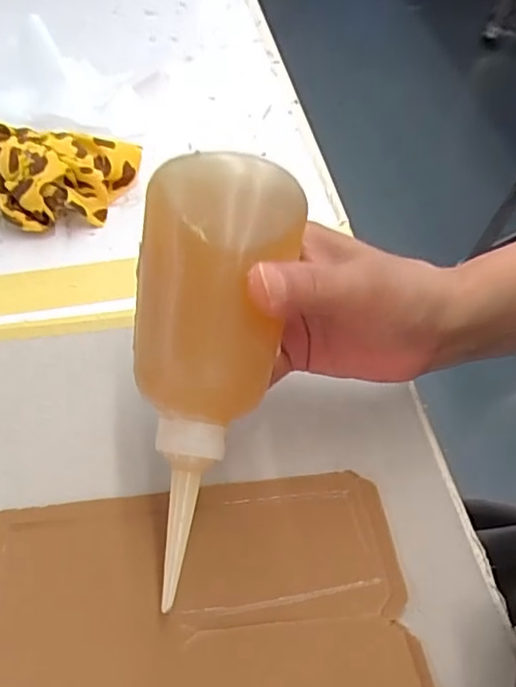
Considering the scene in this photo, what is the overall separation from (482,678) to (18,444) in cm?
24.9

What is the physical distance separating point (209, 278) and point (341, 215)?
239mm

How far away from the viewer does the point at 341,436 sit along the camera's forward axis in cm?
31.4

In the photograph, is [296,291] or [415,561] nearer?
[296,291]

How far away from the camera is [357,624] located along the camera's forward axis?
0.785 ft

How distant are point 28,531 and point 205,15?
1.870ft

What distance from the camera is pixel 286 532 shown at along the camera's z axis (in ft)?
0.891

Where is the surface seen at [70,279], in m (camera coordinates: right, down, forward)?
(-0.126, -0.038, 0.391)

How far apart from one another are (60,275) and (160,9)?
40.5 cm

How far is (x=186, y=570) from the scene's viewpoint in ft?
0.819

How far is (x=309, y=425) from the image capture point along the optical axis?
31.8cm

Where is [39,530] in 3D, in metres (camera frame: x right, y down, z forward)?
(-0.107, 0.092, 0.259)

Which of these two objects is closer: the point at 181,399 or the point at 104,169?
the point at 181,399

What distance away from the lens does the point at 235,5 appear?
691 millimetres

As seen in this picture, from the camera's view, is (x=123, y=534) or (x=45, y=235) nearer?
(x=123, y=534)

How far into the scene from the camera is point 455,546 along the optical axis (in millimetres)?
270

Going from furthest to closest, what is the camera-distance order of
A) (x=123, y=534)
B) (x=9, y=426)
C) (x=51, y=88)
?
(x=51, y=88), (x=9, y=426), (x=123, y=534)

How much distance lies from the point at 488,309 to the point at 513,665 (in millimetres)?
157

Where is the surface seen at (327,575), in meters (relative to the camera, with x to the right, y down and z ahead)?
(0.033, 0.109, 0.257)

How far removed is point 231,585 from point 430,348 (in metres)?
0.144

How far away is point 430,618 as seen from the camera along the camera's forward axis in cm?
24.3

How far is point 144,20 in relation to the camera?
663mm

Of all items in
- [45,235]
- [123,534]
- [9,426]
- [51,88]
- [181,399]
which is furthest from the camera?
[51,88]
